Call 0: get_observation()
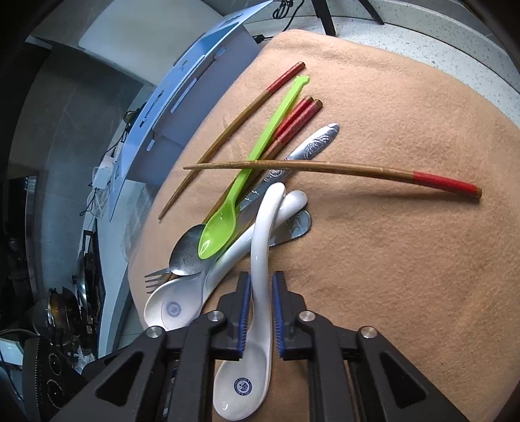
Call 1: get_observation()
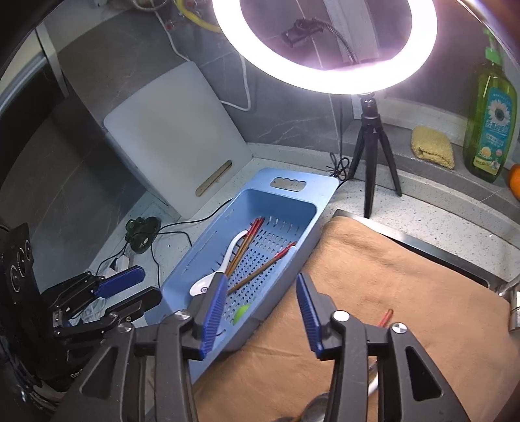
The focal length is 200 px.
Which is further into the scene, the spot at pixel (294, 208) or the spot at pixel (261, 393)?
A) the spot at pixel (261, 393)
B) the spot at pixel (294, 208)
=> B) the spot at pixel (294, 208)
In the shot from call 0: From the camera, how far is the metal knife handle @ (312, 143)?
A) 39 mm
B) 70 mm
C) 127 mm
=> C) 127 mm
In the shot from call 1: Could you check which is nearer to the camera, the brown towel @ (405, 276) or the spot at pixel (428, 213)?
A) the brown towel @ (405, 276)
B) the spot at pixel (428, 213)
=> A) the brown towel @ (405, 276)
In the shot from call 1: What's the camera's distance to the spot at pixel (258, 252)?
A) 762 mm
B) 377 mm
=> B) 377 mm
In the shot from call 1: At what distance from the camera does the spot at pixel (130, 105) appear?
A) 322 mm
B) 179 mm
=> A) 322 mm
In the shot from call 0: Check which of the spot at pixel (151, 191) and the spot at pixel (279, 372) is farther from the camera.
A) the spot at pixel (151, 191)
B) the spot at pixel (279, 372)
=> A) the spot at pixel (151, 191)
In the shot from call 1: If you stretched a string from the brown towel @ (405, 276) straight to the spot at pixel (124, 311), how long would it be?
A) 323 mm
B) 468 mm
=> A) 323 mm
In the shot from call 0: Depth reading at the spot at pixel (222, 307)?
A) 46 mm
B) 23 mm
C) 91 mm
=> C) 91 mm
